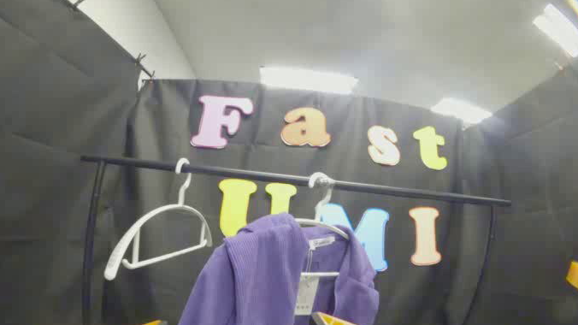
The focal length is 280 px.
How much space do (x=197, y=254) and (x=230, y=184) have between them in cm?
38.5

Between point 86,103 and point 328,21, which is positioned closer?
point 86,103

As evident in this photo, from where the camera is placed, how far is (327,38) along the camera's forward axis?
2.570 metres

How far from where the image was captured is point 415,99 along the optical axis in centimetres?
355.5

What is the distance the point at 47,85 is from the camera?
2.197ft

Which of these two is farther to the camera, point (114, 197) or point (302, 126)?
point (302, 126)

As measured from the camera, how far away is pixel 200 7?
2.084m

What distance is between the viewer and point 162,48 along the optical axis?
2.206 meters

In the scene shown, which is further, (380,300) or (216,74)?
(216,74)

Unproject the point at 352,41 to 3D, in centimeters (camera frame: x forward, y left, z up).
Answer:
(257.9, -73.2, 143.9)

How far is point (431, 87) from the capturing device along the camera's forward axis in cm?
317.8

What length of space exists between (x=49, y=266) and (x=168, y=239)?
509mm

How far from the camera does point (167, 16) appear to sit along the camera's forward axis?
7.108ft

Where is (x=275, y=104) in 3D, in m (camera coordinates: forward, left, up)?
(1.414, 0.061, 0.346)

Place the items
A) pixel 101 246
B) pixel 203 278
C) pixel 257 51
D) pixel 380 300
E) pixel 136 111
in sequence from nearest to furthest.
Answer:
pixel 203 278 → pixel 101 246 → pixel 380 300 → pixel 136 111 → pixel 257 51

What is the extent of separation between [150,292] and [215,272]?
810mm

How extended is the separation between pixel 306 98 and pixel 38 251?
1.462 metres

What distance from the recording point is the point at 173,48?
252.6 cm

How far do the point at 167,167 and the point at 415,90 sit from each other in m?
3.648

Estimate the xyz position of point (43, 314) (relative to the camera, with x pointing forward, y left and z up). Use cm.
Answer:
(47.9, 78.4, -57.3)

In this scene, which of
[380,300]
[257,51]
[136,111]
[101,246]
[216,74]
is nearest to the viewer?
[101,246]

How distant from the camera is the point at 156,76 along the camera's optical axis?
4.842 ft

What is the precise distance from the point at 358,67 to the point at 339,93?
189.4 centimetres
